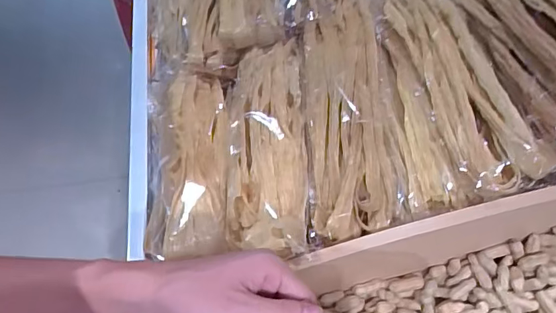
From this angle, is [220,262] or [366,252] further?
[366,252]

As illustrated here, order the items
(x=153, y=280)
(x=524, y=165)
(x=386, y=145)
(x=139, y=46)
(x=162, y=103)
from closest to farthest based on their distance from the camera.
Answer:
(x=153, y=280)
(x=524, y=165)
(x=386, y=145)
(x=162, y=103)
(x=139, y=46)

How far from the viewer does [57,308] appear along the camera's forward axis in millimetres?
344

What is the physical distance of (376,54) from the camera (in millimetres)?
661

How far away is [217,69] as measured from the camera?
75.0 centimetres

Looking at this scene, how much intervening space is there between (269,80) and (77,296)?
1.264 ft

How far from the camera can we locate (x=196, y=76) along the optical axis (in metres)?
0.739

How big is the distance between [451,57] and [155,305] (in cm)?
47.1

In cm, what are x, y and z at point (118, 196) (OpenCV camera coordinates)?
(-61.4, 15.4, 186.9)

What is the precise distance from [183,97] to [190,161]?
11.8cm

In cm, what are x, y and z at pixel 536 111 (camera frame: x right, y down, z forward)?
(28.8, -5.0, 54.0)

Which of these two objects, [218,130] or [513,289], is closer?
[513,289]

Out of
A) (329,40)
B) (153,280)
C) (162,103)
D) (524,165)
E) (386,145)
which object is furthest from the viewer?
(162,103)

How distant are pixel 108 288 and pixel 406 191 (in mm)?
361

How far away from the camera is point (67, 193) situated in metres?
1.877

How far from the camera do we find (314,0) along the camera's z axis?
2.381 ft

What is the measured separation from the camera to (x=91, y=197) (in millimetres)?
1877

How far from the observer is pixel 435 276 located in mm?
578

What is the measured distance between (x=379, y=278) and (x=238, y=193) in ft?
0.671

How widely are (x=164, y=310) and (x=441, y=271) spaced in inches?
14.40

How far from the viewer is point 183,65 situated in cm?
75.8

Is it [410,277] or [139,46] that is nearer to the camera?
[410,277]

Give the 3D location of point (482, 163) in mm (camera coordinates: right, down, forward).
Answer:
(217, 7, 514)
